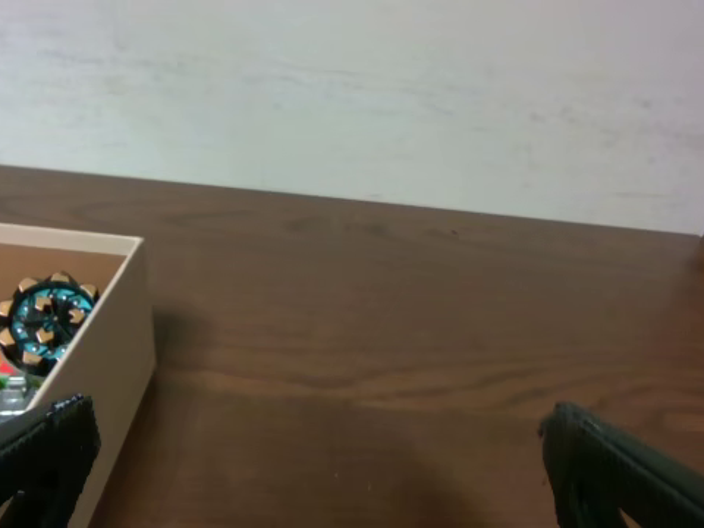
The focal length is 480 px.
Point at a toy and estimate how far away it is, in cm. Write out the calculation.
Position in the image: (43, 316)
Opposite edges: (11, 361), (67, 274)
Size in pixels = sqrt((67 - 11)^2 + (361 - 274)^2) = 103 px
Real size: about 4.8 cm
Distance from the camera = focal length * real size / size in pixels = 480 * 4.8 / 103 = 22.4 cm
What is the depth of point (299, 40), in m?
0.520
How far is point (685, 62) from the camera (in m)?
0.521
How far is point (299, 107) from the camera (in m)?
0.558
